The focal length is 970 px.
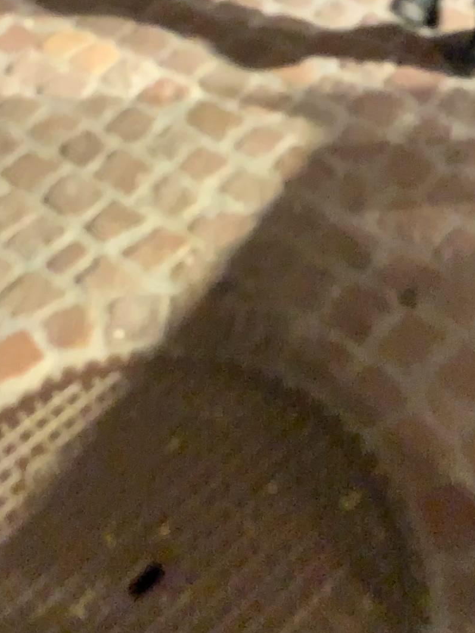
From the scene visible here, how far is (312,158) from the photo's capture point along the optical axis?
1.80m

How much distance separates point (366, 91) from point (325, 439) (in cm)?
80

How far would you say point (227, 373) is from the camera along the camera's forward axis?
4.96 feet

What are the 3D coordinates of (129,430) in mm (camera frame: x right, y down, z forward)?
(-161, 169, 1455)

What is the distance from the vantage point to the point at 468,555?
1330 mm

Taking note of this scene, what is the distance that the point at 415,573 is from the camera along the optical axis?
1.32m

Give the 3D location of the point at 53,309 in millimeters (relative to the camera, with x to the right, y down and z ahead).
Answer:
(-304, -10, 1594)

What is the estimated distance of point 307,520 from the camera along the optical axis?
4.47 feet

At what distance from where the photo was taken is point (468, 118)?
1.87 m

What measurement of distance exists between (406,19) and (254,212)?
0.50 metres

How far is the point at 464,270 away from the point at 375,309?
0.58ft

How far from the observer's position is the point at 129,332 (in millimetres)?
1563

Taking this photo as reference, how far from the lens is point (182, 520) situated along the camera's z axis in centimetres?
137

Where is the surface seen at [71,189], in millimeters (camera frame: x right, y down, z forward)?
(-306, -233, 1758)

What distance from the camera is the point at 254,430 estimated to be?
145 cm
